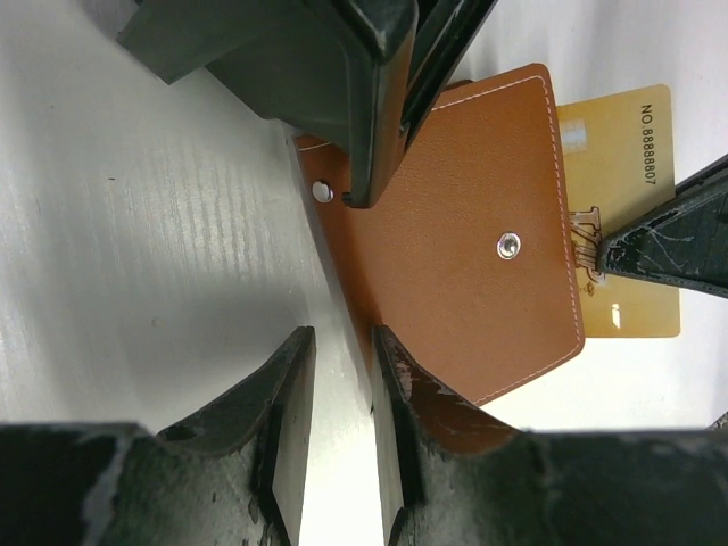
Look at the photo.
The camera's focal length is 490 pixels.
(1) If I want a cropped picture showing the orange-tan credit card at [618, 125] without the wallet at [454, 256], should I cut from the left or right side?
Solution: left
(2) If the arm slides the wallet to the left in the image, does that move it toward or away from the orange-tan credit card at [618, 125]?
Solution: away from
